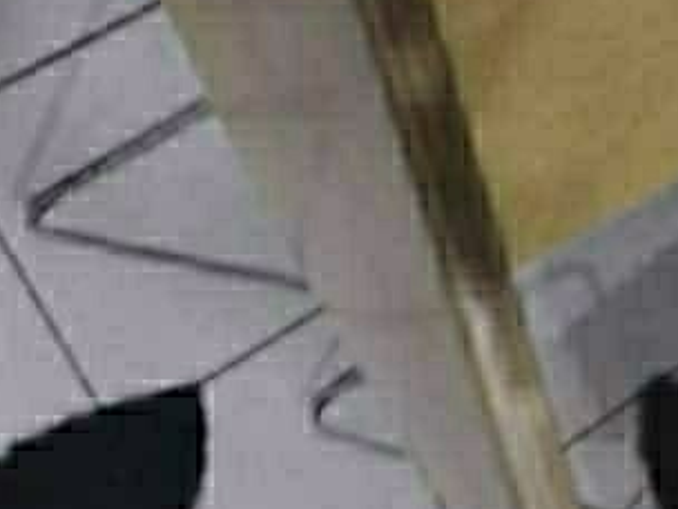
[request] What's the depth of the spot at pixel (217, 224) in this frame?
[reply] 41.2 inches
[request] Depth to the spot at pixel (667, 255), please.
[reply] 46.3 inches
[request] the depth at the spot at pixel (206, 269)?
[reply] 41.6 inches
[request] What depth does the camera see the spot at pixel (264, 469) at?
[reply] 44.5 inches
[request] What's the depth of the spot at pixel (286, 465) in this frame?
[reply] 44.8 inches
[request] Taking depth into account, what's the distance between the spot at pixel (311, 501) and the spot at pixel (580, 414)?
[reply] 8.9 inches
